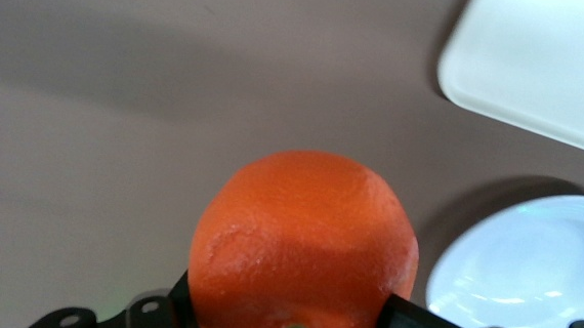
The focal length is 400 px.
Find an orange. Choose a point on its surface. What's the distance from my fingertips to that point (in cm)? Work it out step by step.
Where the fingertips would meet: pixel (306, 280), depth ≈ 16.4 cm
Orange: pixel (303, 244), depth ≈ 11.1 cm
Ahead = object depth − fingertip depth = 11.1 − 16.4 = -5.3 cm
Right of the fingertips ≈ 0.3 cm
Down from the fingertips ≈ -3.0 cm
Distance = √(ahead² + right² + down²) = √((-5.3)² + 0.3² + (-3.0)²) = 6.1 cm
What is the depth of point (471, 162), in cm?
35.9
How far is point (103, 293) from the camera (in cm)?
41.2
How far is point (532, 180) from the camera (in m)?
0.373
